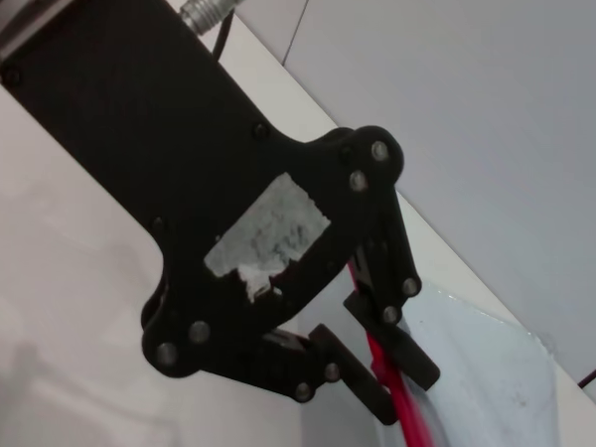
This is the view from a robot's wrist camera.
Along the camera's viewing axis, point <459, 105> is 47 centimeters out.
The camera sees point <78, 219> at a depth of 37 centimeters.
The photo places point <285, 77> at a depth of 60 centimeters.
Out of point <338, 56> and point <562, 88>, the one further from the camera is point <338, 56>.
